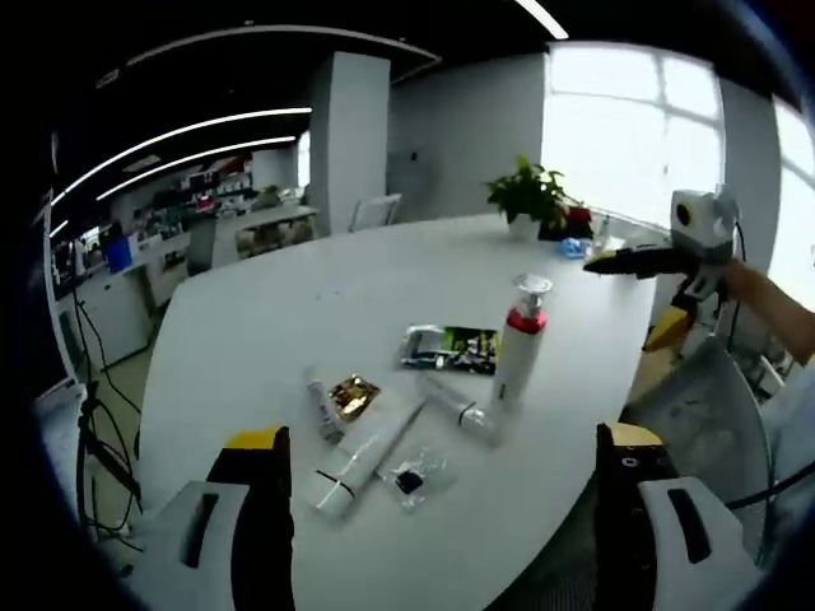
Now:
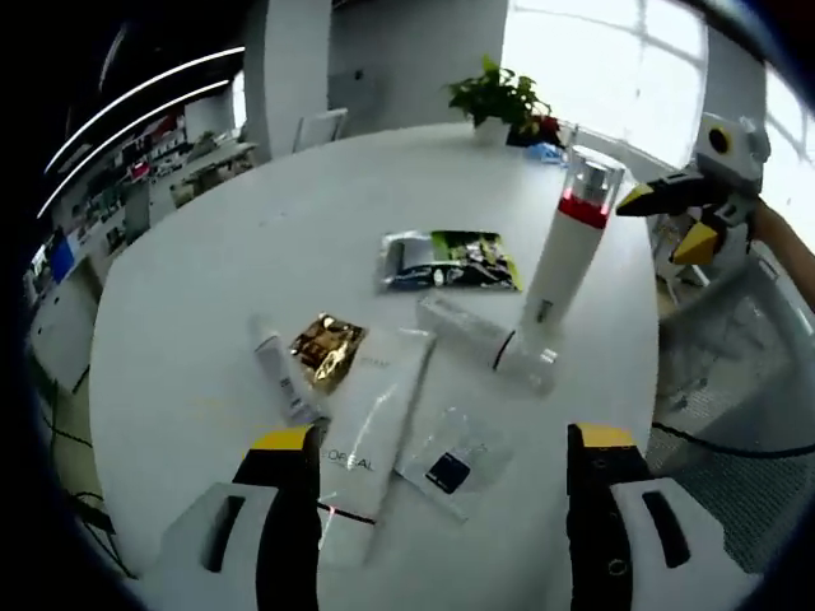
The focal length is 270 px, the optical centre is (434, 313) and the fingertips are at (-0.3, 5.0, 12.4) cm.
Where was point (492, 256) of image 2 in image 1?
[485, 349]
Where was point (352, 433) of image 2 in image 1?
[357, 445]
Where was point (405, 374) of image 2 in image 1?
[398, 420]
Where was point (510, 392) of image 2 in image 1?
[467, 442]
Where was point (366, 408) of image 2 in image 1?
[368, 434]
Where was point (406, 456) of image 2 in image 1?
[386, 467]
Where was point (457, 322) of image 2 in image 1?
[438, 393]
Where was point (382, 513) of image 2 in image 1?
[361, 493]
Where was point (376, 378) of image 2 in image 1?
[379, 418]
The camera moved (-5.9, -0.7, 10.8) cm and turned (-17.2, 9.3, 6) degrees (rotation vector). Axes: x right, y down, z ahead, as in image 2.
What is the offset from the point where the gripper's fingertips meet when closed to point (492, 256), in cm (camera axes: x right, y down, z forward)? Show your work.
In image 1: (485, 349)
Lens distortion: small
Corrected for the turn = (485, 349) rotated by (17.2, -9.3, -6) degrees = (440, 264)
Shift in x = 440 - 492 = -52 px
Pixels from centre = 440 - 434 = 6 px
Depth = (focal length · move right - pixels from centre · move ahead) / shift = (270 · (-5.9) - 6 · 10.8) / (-52) = (-1593 - 64.8) / (-52) = -1657.8 / (-52) = 31.9 cm
Right of the camera ≈ 6.9 cm
Down from the camera ≈ -6.9 cm
From the fingertips = (right, down, depth) - fingertips = (6.9, -6.9, 31.9) - (-0.3, 5.0, 12.4) = (7.2, -11.9, 19.5) cm
Would the fingertips close on that exact spot? no
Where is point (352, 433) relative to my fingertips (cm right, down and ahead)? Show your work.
In image 1: (357, 445)
Lens distortion: too large to triangulate
Estimated depth ≈ 14.3 cm
Right of the camera ≈ -4.9 cm
Down from the camera ≈ 7.1 cm
From the fingertips = (right, down, depth) - fingertips = (-4.9, 7.1, 14.3) - (-0.3, 5.0, 12.4) = (-4.6, 2.1, 1.9) cm
Would the fingertips close on that exact spot? no
